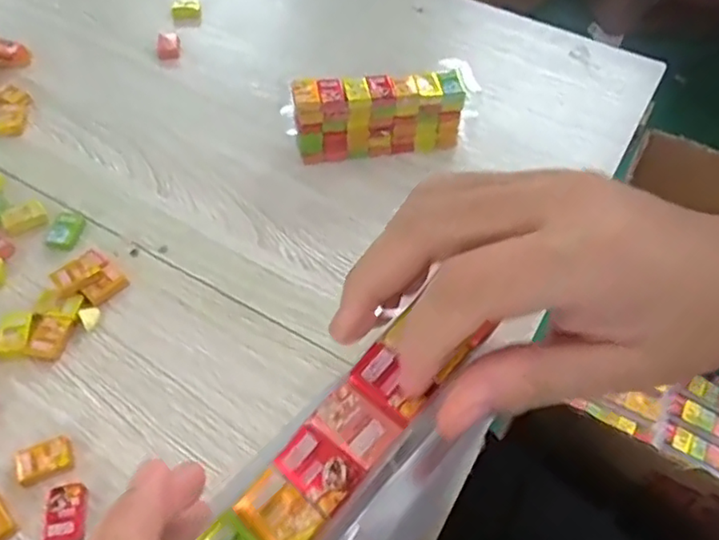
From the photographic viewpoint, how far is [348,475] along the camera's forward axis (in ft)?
0.596

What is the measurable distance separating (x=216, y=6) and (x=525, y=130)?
327 mm

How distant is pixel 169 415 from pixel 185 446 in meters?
0.021

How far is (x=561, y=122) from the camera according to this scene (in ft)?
1.675

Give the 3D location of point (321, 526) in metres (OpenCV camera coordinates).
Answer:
(-0.011, 0.074, 0.177)

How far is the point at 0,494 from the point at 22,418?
0.136ft

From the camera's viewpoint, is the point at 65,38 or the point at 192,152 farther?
the point at 65,38

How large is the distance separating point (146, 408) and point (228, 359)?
0.170 ft

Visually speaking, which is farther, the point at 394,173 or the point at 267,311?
the point at 394,173

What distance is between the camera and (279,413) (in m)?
0.339

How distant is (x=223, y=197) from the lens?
1.432 feet

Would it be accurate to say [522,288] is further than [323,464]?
No

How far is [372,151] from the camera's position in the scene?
0.468m

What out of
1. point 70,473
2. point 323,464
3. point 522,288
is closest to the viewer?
point 522,288

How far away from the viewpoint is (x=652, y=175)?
31.50 inches

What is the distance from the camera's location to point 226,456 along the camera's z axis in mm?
323

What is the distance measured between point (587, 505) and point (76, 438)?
1.183 feet

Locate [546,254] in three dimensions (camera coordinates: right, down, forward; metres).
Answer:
(0.050, -0.004, 0.162)

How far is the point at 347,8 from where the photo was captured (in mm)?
594

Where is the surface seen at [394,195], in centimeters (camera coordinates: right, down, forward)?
(2.5, -5.4, 44.5)

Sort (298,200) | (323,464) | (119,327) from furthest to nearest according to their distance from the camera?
(298,200), (119,327), (323,464)

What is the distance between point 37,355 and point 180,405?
9.0 cm

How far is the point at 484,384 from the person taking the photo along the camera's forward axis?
17.2 cm
